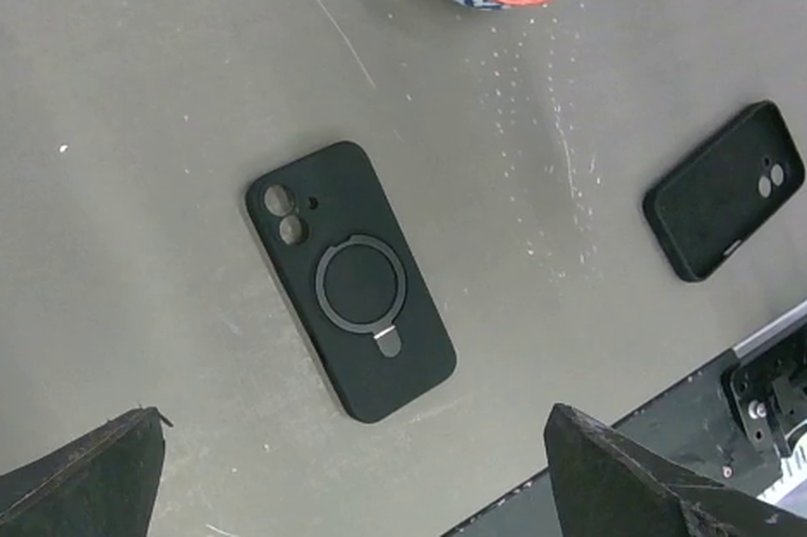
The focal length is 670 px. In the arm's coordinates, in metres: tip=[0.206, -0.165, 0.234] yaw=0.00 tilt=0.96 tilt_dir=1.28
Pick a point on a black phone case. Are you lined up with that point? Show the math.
Black phone case: pixel (356, 287)
Spot straight below the gripper: (197, 388)
Offset right in the image ≈ 0.086 m
Offset up in the image ≈ 0.056 m
Image right, in the arm's axes = (cos(yaw), sin(yaw)) = (cos(0.00), sin(0.00)) = (1.000, 0.000)
Image up, in the arm's axes = (-sin(yaw), cos(yaw)) = (0.000, 1.000)
Move = offset right × image right + offset up × image up = 0.086 × (1.000, 0.000) + 0.056 × (0.000, 1.000) = (0.086, 0.056) m
Target = tip + move = (0.206, -0.165) + (0.086, 0.056) = (0.292, -0.109) m
Distance to move = √(0.086² + 0.056²) = 0.103 m
Lined up (within 0.02 m)? 0.103 ≥ 0.02, so no
